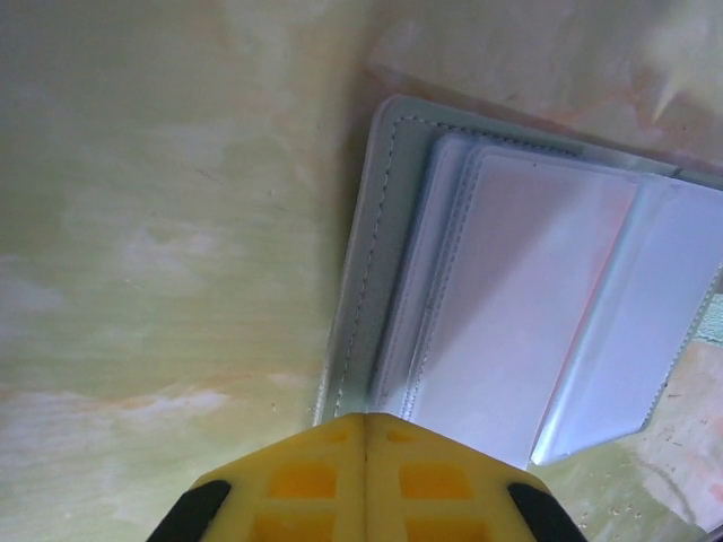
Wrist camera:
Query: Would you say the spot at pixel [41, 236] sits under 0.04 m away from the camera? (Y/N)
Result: N
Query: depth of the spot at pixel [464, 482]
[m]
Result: 0.067 m
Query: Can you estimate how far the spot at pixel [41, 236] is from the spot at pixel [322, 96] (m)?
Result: 0.048 m
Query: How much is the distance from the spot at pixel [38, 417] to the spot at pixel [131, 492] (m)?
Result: 0.025 m
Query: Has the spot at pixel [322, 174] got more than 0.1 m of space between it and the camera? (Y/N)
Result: N
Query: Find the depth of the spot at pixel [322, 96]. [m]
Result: 0.075 m
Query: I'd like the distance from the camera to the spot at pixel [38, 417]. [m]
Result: 0.072 m
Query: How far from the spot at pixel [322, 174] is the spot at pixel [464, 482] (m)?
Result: 0.056 m
